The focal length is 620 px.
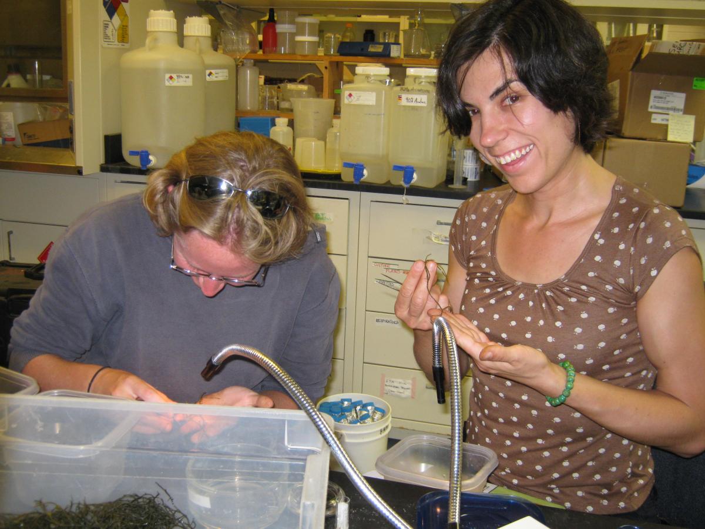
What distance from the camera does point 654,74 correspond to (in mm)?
2082

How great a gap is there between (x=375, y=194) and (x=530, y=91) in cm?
126

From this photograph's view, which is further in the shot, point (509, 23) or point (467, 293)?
point (467, 293)

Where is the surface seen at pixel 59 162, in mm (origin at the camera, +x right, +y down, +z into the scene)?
(-1128, -393, 2385)

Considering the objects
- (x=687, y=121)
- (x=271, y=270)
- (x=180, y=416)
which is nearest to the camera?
(x=180, y=416)

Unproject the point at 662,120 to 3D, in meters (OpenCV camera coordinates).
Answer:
(1.06, -0.49, 2.11)

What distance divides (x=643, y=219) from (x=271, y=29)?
2369 mm

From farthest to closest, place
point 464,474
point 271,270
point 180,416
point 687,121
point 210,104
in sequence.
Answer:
1. point 210,104
2. point 687,121
3. point 271,270
4. point 464,474
5. point 180,416

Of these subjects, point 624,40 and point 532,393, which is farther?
point 624,40

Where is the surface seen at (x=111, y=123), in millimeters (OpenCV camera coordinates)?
(-974, -571, 2500)

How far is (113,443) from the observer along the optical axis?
83 centimetres

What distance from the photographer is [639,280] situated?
41.6 inches

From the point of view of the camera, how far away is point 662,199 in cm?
205

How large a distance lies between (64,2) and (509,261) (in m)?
2.13

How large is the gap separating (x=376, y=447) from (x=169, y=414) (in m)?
1.34

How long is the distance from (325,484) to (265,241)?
1.37 feet

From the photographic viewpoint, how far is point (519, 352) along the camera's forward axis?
96 centimetres

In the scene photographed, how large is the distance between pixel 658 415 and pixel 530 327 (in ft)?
0.82

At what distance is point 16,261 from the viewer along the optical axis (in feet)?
8.39

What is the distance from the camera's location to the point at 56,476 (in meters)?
0.82

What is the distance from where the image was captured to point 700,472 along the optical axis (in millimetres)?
1091

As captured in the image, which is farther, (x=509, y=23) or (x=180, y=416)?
(x=509, y=23)

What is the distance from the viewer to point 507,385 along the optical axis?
1182 mm
